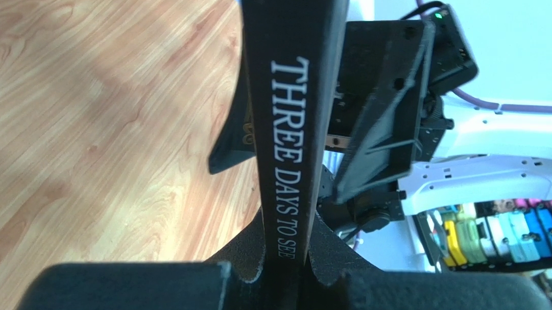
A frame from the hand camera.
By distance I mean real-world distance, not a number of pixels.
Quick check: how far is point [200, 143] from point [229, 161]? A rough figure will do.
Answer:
0.19 m
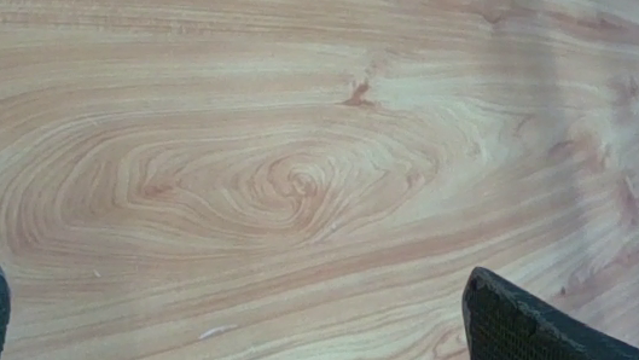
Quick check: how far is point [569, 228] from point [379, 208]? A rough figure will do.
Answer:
0.22 m
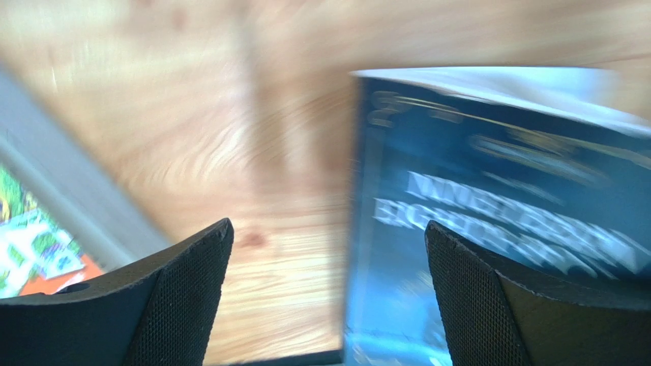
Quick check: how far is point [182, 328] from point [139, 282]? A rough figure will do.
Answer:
0.03 m
